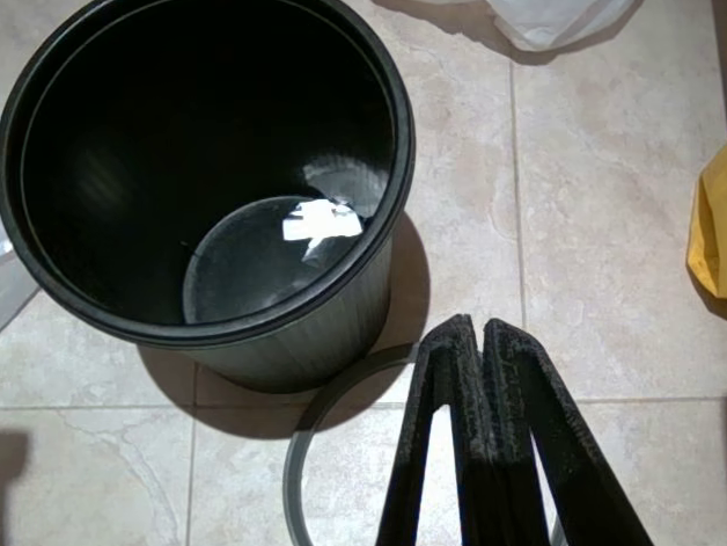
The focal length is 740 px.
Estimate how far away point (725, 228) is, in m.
0.64
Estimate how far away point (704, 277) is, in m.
0.67
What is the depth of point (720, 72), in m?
0.74
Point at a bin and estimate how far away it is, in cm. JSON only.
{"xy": [141, 101], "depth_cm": 54.4}
